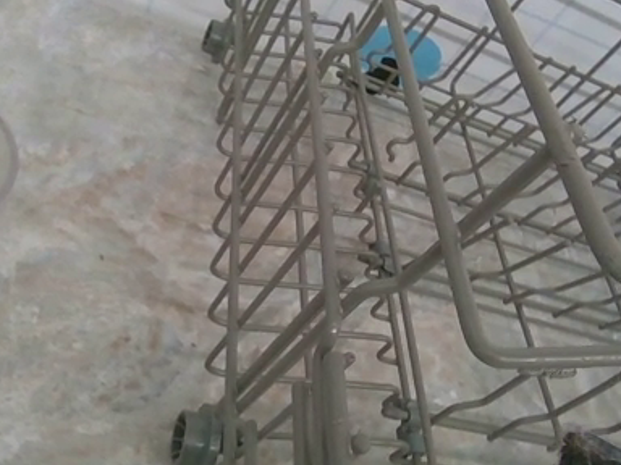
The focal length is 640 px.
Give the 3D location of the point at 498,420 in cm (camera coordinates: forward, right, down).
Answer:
(42.1, 12.1, 12.2)

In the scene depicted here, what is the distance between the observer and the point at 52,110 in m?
0.40

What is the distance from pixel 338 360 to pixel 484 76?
525mm

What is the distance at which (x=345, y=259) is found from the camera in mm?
429

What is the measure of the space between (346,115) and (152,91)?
0.533 feet

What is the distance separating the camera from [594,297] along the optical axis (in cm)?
56.1

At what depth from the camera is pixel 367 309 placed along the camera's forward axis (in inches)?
16.75

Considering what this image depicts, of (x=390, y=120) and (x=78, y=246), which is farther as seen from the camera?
(x=390, y=120)

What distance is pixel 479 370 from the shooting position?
0.44 metres

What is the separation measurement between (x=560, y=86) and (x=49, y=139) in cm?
49.8

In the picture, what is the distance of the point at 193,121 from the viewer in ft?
1.51

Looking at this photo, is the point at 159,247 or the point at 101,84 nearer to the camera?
the point at 159,247

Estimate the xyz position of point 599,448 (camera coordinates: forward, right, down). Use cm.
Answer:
(8.9, 3.9, 2.9)

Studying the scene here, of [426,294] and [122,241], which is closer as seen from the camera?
[122,241]

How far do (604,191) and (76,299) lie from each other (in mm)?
534

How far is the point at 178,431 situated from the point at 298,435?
0.13 metres

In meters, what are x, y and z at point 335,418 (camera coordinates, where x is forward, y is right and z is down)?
(0.173, 0.007, 0.051)

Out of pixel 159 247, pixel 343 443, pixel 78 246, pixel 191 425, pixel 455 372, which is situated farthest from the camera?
pixel 455 372

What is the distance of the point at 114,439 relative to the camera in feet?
0.95

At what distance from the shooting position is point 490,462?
0.39 meters

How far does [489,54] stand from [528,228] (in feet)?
0.57

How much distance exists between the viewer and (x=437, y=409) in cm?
40.1

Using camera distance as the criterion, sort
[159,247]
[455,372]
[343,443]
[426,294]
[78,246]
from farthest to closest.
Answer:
[426,294], [455,372], [159,247], [78,246], [343,443]
